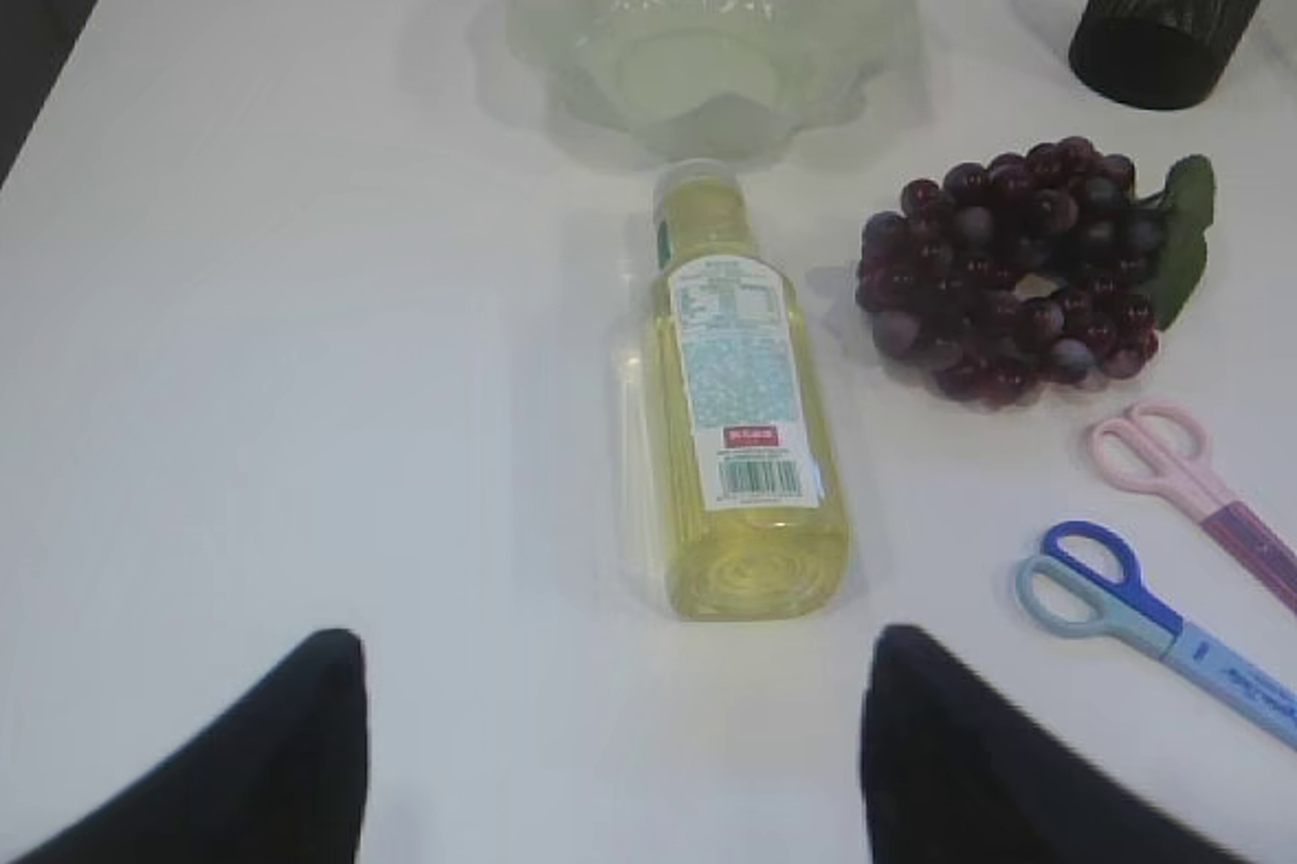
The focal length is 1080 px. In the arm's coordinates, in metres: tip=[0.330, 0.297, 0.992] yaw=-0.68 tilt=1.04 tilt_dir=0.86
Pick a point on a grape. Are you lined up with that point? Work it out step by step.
Grape: pixel (1032, 271)
Spot straight below the gripper: below the image
Gap right in the image ≈ 0.193 m
Gap up in the image ≈ 0.289 m
Image right, in the arm's axes = (cos(yaw), sin(yaw)) = (cos(-0.68), sin(-0.68)) = (0.778, -0.629)
Image up, in the arm's axes = (-sin(yaw), cos(yaw)) = (0.629, 0.778)
Move = gap right · image right + gap up · image up = 0.193 · (0.778, -0.629) + 0.289 · (0.629, 0.778) = (0.332, 0.103) m
New position = tip + move = (0.330, 0.297) + (0.332, 0.103) = (0.662, 0.400) m
Distance to move = √(0.332² + 0.103²) = 0.348 m
Lined up (within 0.02 m)? 0.348 ≥ 0.02, so no
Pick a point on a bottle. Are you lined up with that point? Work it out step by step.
Bottle: pixel (737, 399)
Spot straight below the gripper: below the image
Gap right in the image ≈ 0.054 m
Gap up in the image ≈ 0.186 m
Image right, in the arm's axes = (cos(yaw), sin(yaw)) = (cos(-0.68), sin(-0.68)) = (0.778, -0.629)
Image up, in the arm's axes = (-sin(yaw), cos(yaw)) = (0.629, 0.778)
Move = gap right · image right + gap up · image up = 0.054 · (0.778, -0.629) + 0.186 · (0.629, 0.778) = (0.159, 0.111) m
New position = tip + move = (0.330, 0.297) + (0.159, 0.111) = (0.489, 0.408) m
Distance to move = √(0.159² + 0.111²) = 0.194 m
Lined up (within 0.02 m)? 0.194 ≥ 0.02, so no
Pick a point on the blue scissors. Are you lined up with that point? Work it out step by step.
Blue scissors: pixel (1146, 621)
Spot straight below the gripper: below the image
Gap right in the image ≈ 0.202 m
Gap up in the image ≈ 0.133 m
Image right, in the arm's axes = (cos(yaw), sin(yaw)) = (cos(-0.68), sin(-0.68)) = (0.778, -0.629)
Image up, in the arm's axes = (-sin(yaw), cos(yaw)) = (0.629, 0.778)
Move = gap right · image right + gap up · image up = 0.202 · (0.778, -0.629) + 0.133 · (0.629, 0.778) = (0.241, -0.024) m
New position = tip + move = (0.330, 0.297) + (0.241, -0.024) = (0.571, 0.273) m
Distance to move = √(0.241² + (-0.024)²) = 0.242 m
Lined up (within 0.02 m)? 0.242 ≥ 0.02, so no
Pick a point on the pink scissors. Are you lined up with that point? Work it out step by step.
Pink scissors: pixel (1199, 489)
Spot straight below the gripper: below the image
Gap right in the image ≈ 0.242 m
Gap up in the image ≈ 0.192 m
Image right, in the arm's axes = (cos(yaw), sin(yaw)) = (cos(-0.68), sin(-0.68)) = (0.778, -0.629)
Image up, in the arm's axes = (-sin(yaw), cos(yaw)) = (0.629, 0.778)
Move = gap right · image right + gap up · image up = 0.242 · (0.778, -0.629) + 0.192 · (0.629, 0.778) = (0.309, -0.003) m
New position = tip + move = (0.330, 0.297) + (0.309, -0.003) = (0.639, 0.294) m
Distance to move = √(0.309² + (-0.003)²) = 0.309 m
Lined up (within 0.02 m)? 0.309 ≥ 0.02, so no
